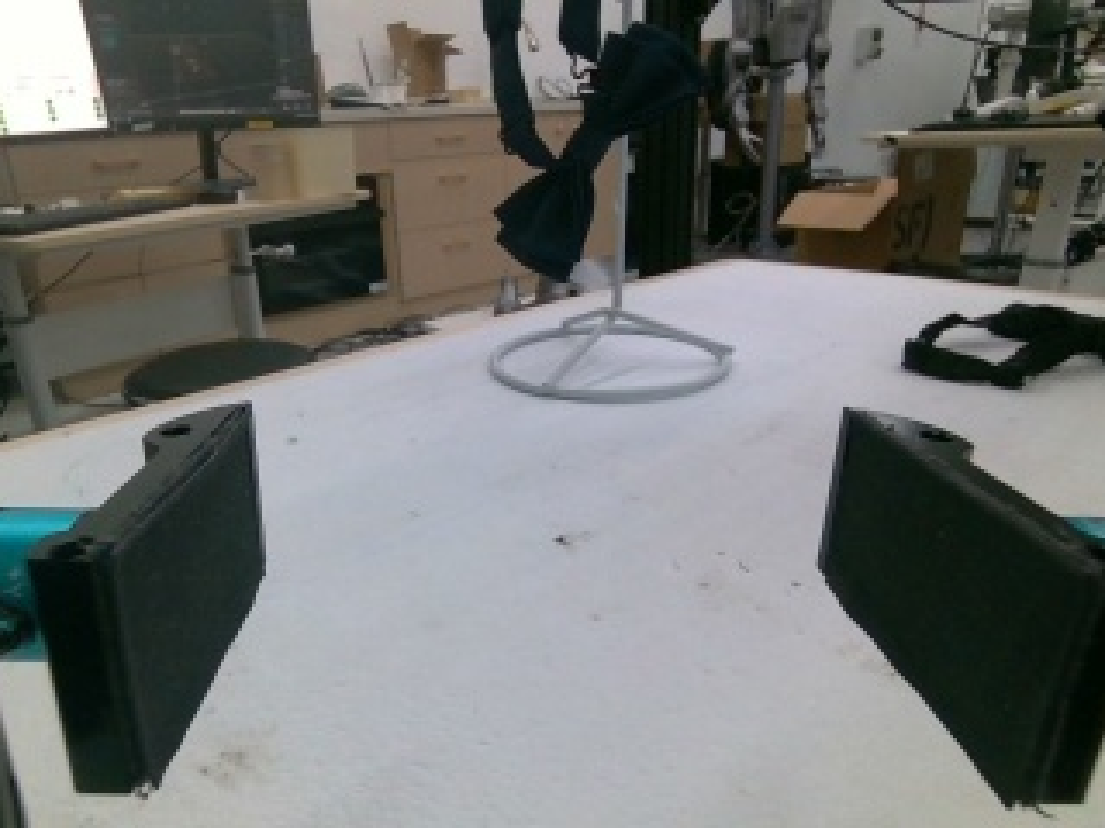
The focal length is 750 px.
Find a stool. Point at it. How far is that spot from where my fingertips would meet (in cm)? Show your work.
Where the fingertips would meet: pixel (538, 455), depth ≈ 11.2 cm
Stool: pixel (191, 370), depth ≈ 121.2 cm
Ahead = object depth − fingertip depth = 121.2 − 11.2 = 110.0 cm
Right of the fingertips ≈ -45.7 cm
Down from the fingertips ≈ -7.2 cm
Straight-line distance = √(ahead² + right² + down²) = √(110.0² + (-45.7)² + (-7.2)²) = 119.3 cm
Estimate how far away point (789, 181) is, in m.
3.669
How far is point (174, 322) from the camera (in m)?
1.900
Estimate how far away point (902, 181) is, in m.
2.148
